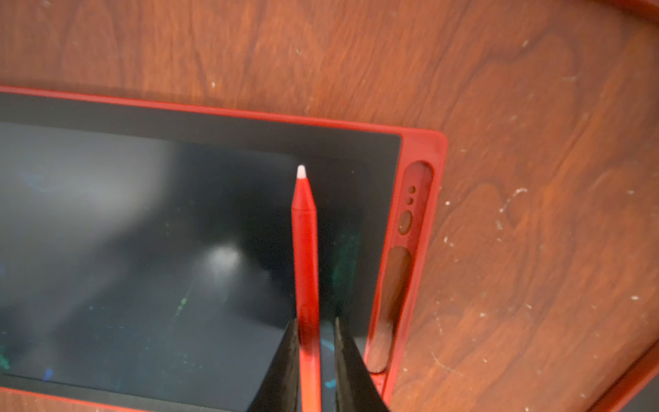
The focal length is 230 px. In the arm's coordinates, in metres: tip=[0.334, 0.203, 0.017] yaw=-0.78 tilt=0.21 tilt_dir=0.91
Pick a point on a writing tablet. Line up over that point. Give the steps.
Writing tablet: at (422, 149)
Going straight down, the gripper lands at: (323, 331)
Error right in the image ~ 0.033 m
Error up in the image ~ 0.071 m
Image right, in the arm's axes = (cos(yaw), sin(yaw)) = (cos(-0.78), sin(-0.78)) = (0.711, -0.703)
Image up, in the arm's axes = (-sin(yaw), cos(yaw)) = (0.703, 0.711)
Move = error right * image right + error up * image up = 0.033 * (0.711, -0.703) + 0.071 * (0.703, 0.711) = (0.073, 0.027) m
New position = tip + move = (0.334, 0.203) + (0.073, 0.027) = (0.407, 0.230) m
Distance to move = sqrt(0.073**2 + 0.027**2) = 0.078 m
Lined up before the move (within 0.02 m)? 0.078 >= 0.02, so no
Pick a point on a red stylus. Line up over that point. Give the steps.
Red stylus: at (304, 250)
Going straight down, the gripper lands at: (323, 331)
Error right in the image ~ -0.006 m
Error up in the image ~ 0.039 m
Image right, in the arm's axes = (cos(yaw), sin(yaw)) = (cos(-0.78), sin(-0.78)) = (0.711, -0.703)
Image up, in the arm's axes = (-sin(yaw), cos(yaw)) = (0.703, 0.711)
Move = error right * image right + error up * image up = -0.006 * (0.711, -0.703) + 0.039 * (0.703, 0.711) = (0.023, 0.032) m
New position = tip + move = (0.334, 0.203) + (0.023, 0.032) = (0.357, 0.235) m
Distance to move = sqrt(0.023**2 + 0.032**2) = 0.039 m
Lined up before the move (within 0.02 m)? 0.039 >= 0.02, so no
